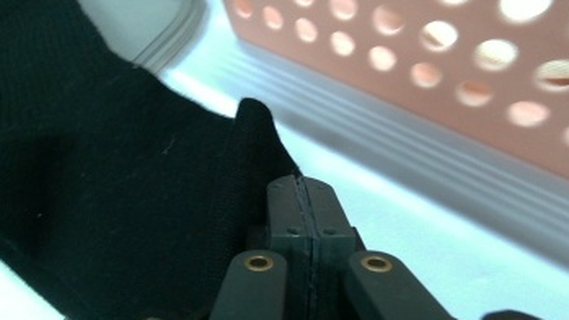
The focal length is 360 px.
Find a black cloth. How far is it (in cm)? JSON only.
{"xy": [103, 182], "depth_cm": 11.3}
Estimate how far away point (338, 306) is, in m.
0.08
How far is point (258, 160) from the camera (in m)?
0.10
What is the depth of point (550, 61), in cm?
8.3
